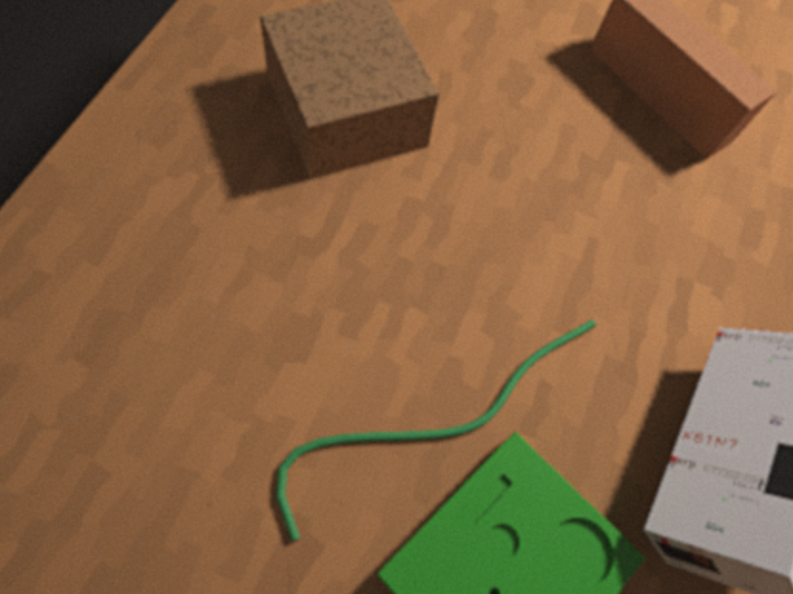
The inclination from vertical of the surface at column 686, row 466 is 47 deg.
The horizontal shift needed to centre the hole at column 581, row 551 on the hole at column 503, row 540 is 1.9 inches.
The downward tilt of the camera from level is 64 deg.
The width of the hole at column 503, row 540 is 0.8 inches.
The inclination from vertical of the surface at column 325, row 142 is 0 deg.
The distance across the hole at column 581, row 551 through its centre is 1.5 inches.
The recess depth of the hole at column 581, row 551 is 0.2 inches.
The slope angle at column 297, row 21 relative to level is 0 deg.
